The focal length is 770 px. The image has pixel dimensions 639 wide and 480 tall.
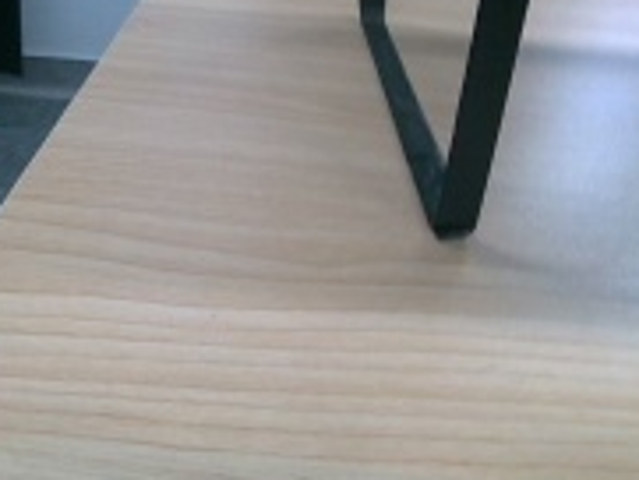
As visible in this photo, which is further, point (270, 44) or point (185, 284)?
point (270, 44)

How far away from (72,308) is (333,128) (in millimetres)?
149

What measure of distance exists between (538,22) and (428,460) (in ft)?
1.09

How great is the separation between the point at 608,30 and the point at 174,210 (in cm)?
30.8

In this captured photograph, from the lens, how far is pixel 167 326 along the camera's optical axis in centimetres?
20.6

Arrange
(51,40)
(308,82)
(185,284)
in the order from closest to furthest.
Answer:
(185,284) < (308,82) < (51,40)

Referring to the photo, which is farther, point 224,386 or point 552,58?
point 552,58

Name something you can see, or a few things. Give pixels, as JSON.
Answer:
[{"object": "bench leg", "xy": [506, 5]}]

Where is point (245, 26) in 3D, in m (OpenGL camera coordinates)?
(-0.041, 0.118, -0.415)

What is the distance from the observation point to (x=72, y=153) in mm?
280

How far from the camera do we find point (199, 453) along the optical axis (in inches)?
6.81

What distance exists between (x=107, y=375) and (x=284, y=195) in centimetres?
10.3

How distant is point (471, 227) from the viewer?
0.26 metres

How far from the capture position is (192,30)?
40.6 cm

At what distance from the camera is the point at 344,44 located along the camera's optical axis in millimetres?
401

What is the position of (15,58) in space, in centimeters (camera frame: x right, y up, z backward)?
(-59.1, 35.3, -142.6)

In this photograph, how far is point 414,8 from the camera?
17.07 inches

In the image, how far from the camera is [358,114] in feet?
1.09
